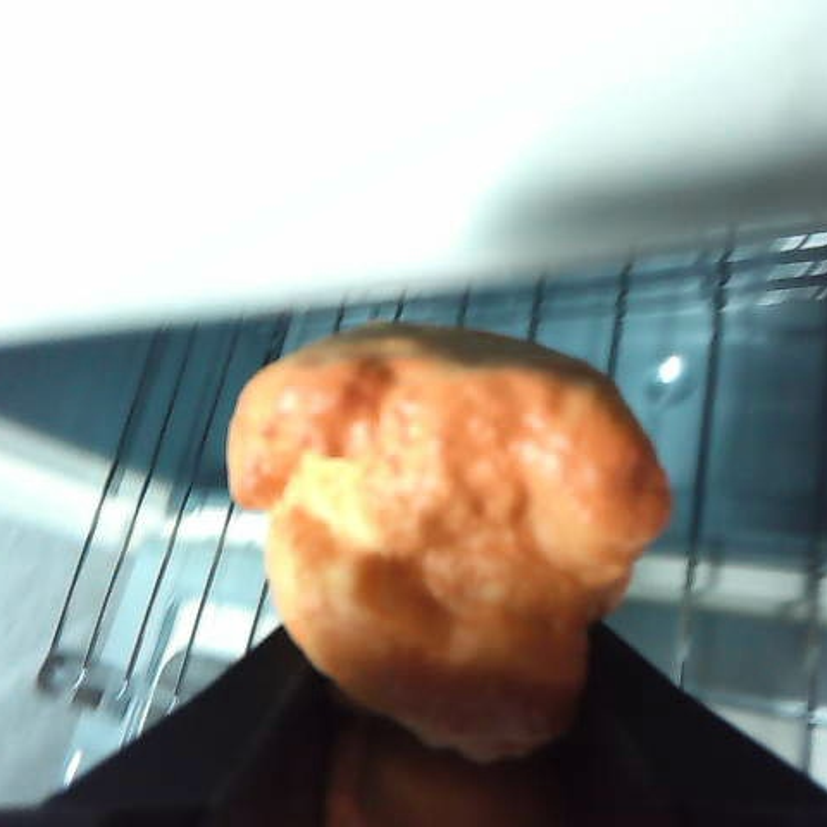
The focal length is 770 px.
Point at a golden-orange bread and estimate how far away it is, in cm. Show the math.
Position in the image: (462, 483)
Edges: (232, 422), (614, 605)
Span in the image = √((614 - 232)² + (605 - 422)²) = 424 px
Physical span ≈ 4.5 cm
Depth = focal length · physical span / span in the image = 770 · 4.5 / 424 = 8.2 cm
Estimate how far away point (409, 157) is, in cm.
6.8
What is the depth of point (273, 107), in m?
0.066
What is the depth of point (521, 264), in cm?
8.1
